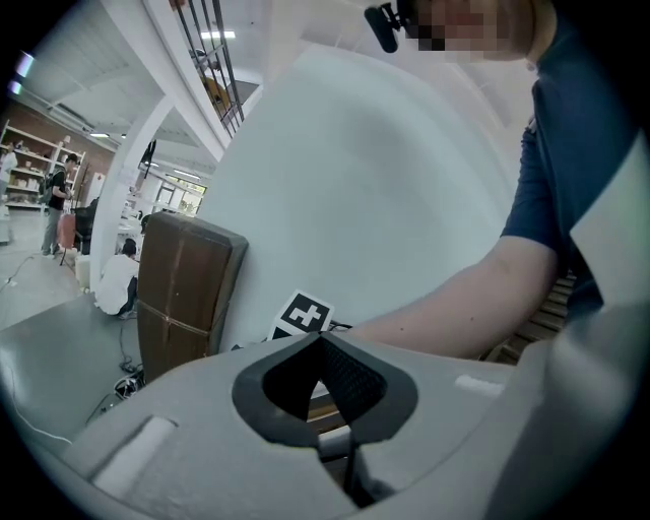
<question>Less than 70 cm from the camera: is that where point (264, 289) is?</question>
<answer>yes</answer>
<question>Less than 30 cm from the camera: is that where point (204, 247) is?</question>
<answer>yes</answer>
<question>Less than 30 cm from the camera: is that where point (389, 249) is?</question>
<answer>no</answer>
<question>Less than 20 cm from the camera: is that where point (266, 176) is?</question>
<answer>no</answer>
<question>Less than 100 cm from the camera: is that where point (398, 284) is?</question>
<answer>yes</answer>
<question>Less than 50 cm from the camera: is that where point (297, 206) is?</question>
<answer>yes</answer>
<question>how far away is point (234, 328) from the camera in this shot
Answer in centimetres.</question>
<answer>33.8 cm</answer>
